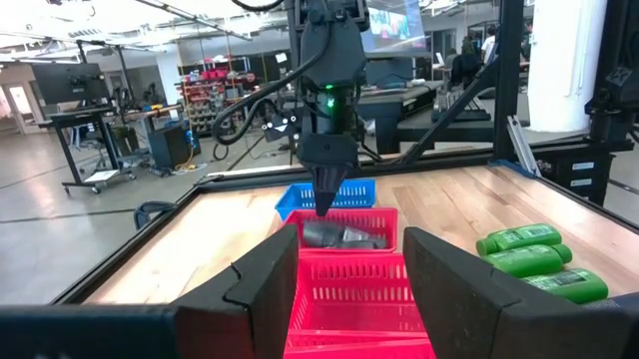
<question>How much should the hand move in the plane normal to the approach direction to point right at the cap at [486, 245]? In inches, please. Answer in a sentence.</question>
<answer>The alignment correction needed for the cap at [486, 245] in gripper coordinates is 8.0 in to the right and 6.5 in down.</answer>
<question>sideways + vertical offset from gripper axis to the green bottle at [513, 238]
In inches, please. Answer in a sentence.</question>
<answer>Aligning the claw with the green bottle at [513, 238] in gripper coordinates takes 9.1 in to the right and 6.0 in down.</answer>
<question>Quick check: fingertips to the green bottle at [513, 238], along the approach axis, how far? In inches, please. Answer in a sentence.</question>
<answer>For the fingertips to be even with the green bottle at [513, 238], the arm must advance 10.4 in.</answer>
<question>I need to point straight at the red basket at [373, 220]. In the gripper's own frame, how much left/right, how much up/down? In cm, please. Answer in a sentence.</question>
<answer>The in-plane displacement from the gripper axis to the red basket at [373, 220] amounts to 6.3 cm to the right and 15.7 cm down.</answer>
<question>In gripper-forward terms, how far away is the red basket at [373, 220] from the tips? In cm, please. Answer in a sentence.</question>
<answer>Ignoring sideways offset, the red basket at [373, 220] is ahead of the fingertips along the gripper's pointing direction by 32.5 cm.</answer>
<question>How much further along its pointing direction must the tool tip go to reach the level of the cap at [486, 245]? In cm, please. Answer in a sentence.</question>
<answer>Measured along the approach axis, the fingertips are short of the cap at [486, 245] by 26.9 cm.</answer>
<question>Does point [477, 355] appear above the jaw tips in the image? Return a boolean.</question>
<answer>False.</answer>
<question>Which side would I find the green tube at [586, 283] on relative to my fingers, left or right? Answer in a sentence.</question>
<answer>From the hand's current position, the green tube at [586, 283] is to the right.</answer>
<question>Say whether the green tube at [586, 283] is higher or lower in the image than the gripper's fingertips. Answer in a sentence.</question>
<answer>The green tube at [586, 283] is lower in the image.</answer>
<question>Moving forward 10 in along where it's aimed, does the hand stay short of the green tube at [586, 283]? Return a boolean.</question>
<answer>false</answer>
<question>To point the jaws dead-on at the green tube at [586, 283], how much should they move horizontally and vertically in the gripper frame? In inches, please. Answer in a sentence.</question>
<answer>Aligning the claw with the green tube at [586, 283] in the end effector's frame takes 10.4 in to the right and 6.2 in down.</answer>
